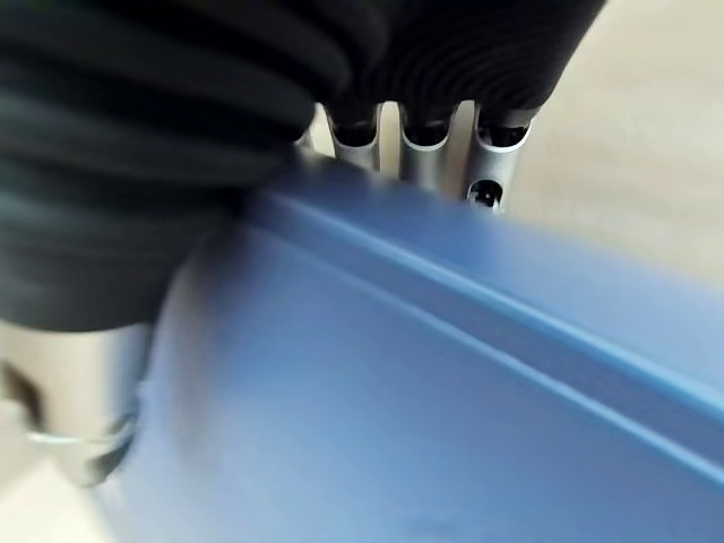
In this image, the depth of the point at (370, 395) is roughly 9.0 centimetres.
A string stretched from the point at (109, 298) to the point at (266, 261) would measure 3.1 centimetres.
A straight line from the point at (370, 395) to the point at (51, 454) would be 8.5 centimetres long.
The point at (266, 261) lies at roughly 8.1 centimetres from the camera.
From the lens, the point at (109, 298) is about 6.9 centimetres away.
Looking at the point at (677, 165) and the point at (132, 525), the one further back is the point at (132, 525).
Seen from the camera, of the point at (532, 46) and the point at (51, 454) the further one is the point at (51, 454).
